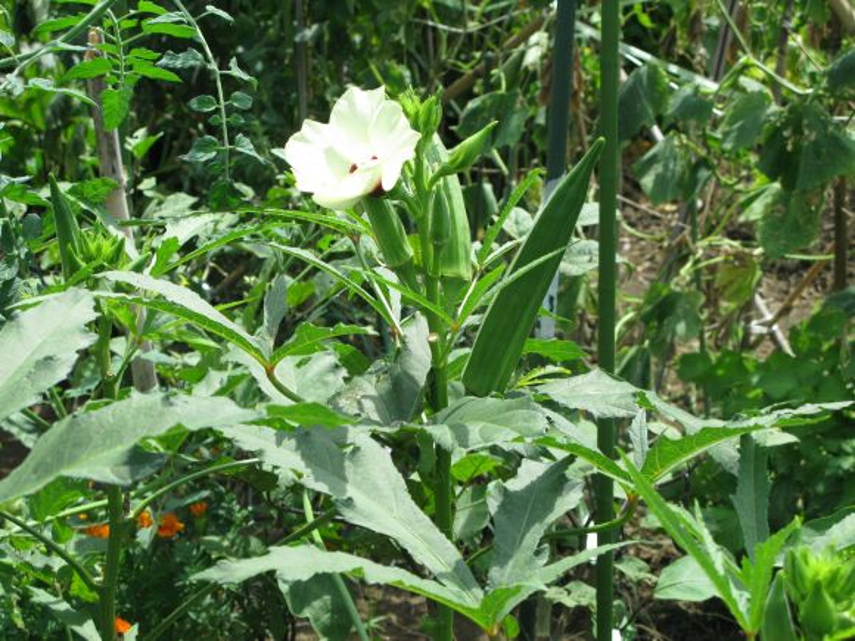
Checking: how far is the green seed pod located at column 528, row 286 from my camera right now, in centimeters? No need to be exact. Depth: 120cm.
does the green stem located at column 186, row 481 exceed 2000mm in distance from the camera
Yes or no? No
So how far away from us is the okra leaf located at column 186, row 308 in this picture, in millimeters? Somewhere near 1142mm.
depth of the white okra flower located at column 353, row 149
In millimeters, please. 1162mm, roughly.
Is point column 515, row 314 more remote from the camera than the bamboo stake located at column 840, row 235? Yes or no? No
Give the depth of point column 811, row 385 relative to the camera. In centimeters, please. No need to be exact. That's 205cm.
